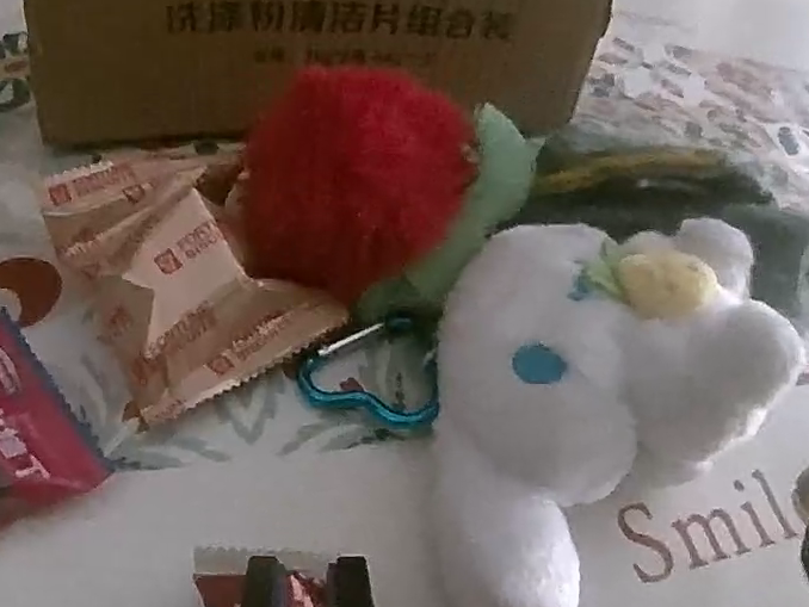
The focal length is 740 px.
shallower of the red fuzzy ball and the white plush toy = white plush toy
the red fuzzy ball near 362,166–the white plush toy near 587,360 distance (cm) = 8.0
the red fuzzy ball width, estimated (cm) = 6.5
